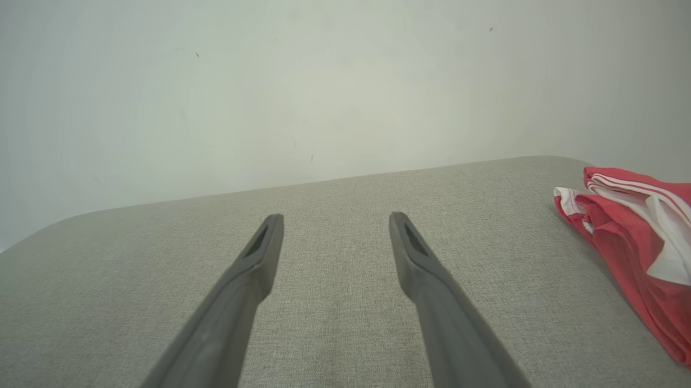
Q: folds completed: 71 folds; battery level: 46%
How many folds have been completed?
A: 71 folds
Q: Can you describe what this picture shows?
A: Two gray gripper fingers reach over a gray fabric surface against a pale wall, with a crumpled red and white cloth at the right.
Q: distance camera the garment at column 631, row 242
Say it as you would aloud.
A: Nineteen centimetres.
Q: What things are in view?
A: Gripper fingers, red and white cloth, gray fabric surface, pale wall
